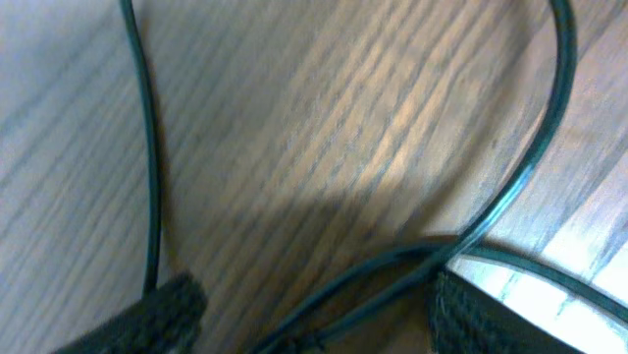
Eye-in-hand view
> Need to know how much deeper the spot at pixel (35, 51) is than the spot at pixel (579, 48). In inches, please. Number only.
1.4
> Please tell me the depth of the spot at pixel (354, 179) as seen from the camera. In inches, please. Number only.
4.2
> camera to the spot at pixel (403, 262) distance pls
In inches, please. Number only.
3.9
